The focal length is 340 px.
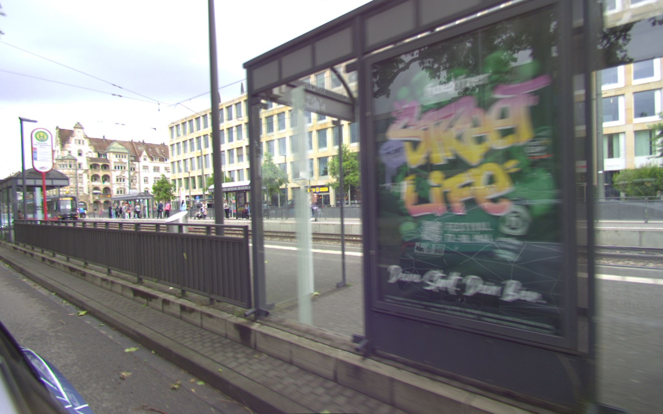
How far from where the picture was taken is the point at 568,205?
5.88 feet

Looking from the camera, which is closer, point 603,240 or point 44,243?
point 603,240

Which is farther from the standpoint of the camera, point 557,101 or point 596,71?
point 557,101

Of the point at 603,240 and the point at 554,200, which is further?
the point at 554,200

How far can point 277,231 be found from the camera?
19.4 m

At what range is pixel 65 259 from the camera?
8565 millimetres

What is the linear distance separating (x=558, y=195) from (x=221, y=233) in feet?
11.4

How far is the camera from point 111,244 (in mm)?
6119

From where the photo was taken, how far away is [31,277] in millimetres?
7788

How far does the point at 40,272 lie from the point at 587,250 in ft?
34.0

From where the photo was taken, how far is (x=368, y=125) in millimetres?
2559

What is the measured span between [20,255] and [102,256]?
25.6 feet

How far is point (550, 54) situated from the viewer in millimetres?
1803

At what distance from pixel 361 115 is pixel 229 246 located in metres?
7.49

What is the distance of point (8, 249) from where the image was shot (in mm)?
13181

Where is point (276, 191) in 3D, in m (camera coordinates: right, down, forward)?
(-6.37, -1.78, 43.71)

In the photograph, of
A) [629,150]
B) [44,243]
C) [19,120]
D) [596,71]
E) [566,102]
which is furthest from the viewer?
[629,150]

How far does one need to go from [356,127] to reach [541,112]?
1166 millimetres

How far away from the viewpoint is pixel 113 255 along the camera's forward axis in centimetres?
609

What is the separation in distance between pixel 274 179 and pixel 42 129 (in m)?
32.9

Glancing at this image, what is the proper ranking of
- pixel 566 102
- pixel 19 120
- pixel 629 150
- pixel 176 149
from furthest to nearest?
1. pixel 176 149
2. pixel 629 150
3. pixel 19 120
4. pixel 566 102

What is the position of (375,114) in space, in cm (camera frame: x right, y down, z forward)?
(35, -64, 249)

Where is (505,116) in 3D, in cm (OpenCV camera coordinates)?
(104, -50, 200)
